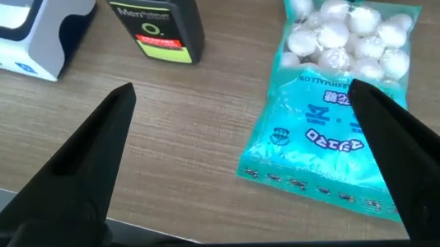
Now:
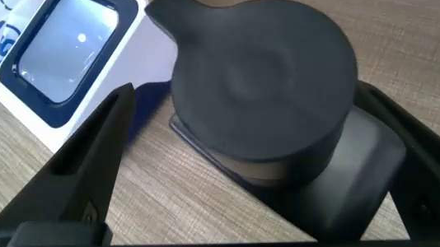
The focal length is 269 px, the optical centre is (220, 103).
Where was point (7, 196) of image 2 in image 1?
out of view
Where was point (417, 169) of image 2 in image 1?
on the gripper
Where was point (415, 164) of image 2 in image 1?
on the gripper
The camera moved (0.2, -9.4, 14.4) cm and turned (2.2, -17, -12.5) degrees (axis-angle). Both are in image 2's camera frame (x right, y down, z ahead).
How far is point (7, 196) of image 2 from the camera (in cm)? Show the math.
In image 1: out of view, so can't triangulate
Estimated depth ≈ 20.4 cm
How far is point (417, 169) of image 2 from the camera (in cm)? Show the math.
In image 1: it moves with the camera, so can't triangulate
Estimated depth ≈ 7.7 cm
